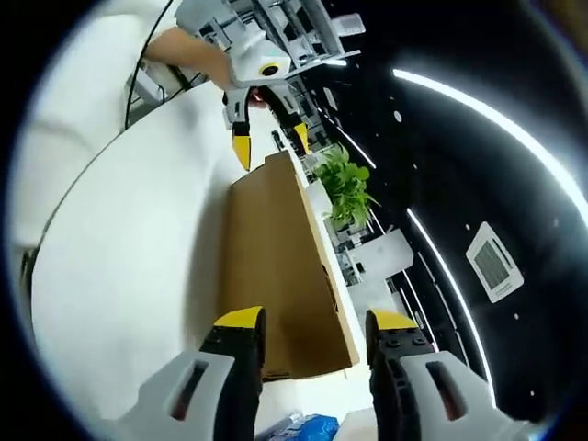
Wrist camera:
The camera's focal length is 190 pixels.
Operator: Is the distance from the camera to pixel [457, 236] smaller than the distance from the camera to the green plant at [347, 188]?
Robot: No
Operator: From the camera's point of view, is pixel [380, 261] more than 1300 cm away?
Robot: No
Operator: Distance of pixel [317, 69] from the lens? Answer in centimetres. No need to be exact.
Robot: Its depth is about 438 cm.
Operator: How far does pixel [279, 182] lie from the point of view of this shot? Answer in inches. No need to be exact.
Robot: Maybe 10 in.
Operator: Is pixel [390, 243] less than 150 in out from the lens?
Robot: No
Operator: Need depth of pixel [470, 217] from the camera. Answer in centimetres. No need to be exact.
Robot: It's about 207 cm away.
